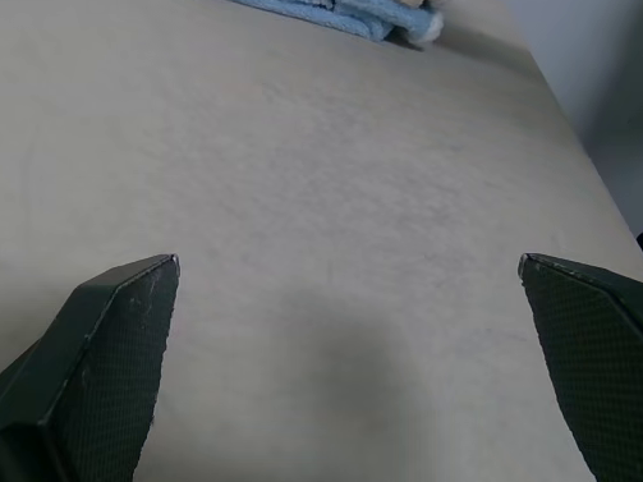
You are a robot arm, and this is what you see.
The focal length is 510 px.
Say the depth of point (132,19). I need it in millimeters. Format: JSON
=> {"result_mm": 249}
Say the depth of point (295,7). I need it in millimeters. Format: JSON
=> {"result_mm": 318}
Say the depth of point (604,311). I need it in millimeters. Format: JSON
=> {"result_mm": 77}
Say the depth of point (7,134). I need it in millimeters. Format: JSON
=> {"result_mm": 159}
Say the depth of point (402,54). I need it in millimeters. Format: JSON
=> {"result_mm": 324}
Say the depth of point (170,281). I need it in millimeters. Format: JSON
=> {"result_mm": 97}
